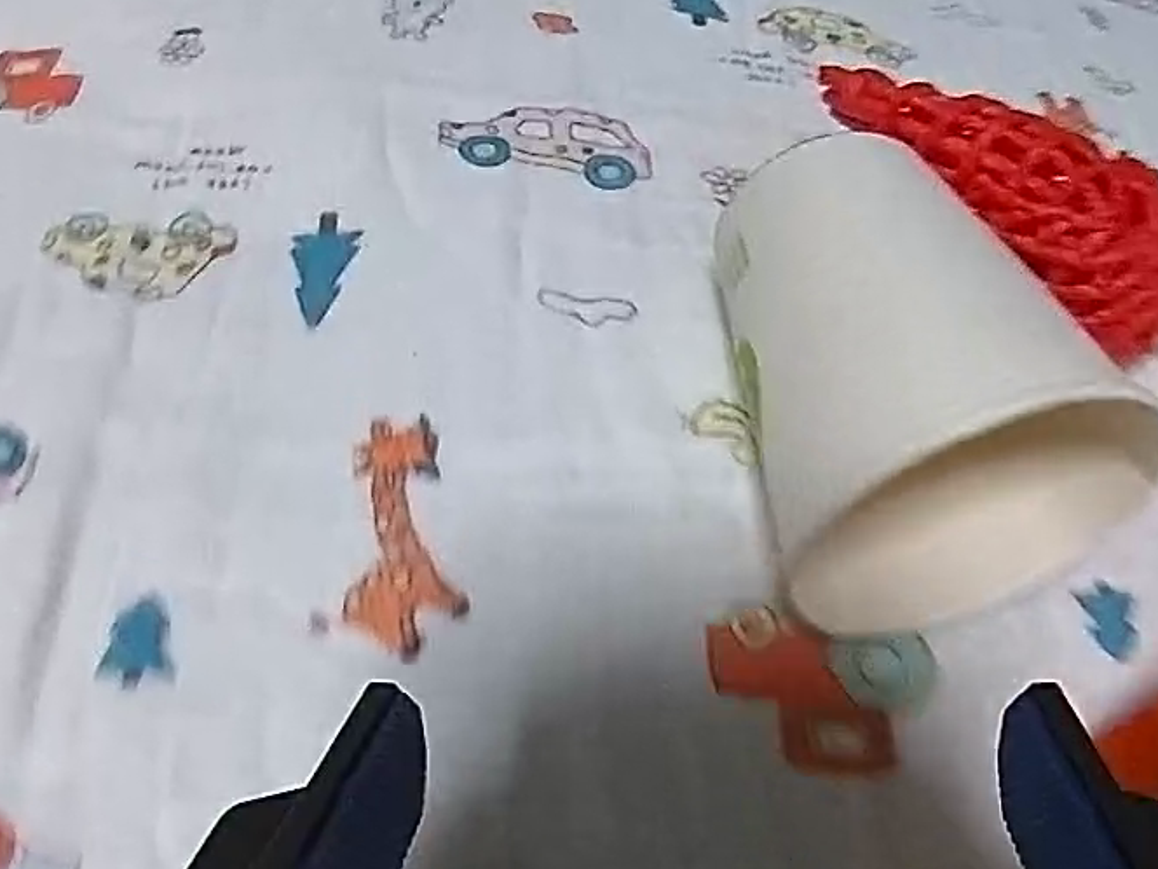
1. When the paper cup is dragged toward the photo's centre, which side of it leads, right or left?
left
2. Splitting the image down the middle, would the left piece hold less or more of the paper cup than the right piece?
less
